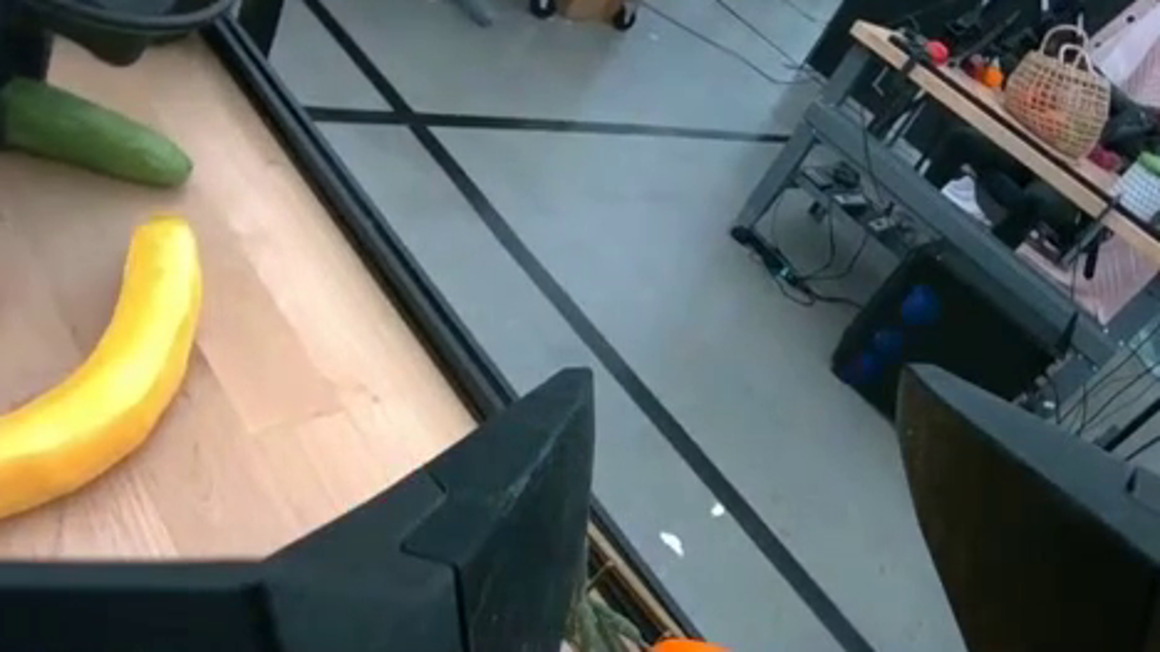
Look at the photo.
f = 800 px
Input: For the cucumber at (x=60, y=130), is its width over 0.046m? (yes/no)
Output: no
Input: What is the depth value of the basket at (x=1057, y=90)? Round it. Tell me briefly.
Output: Maybe 2.3m.
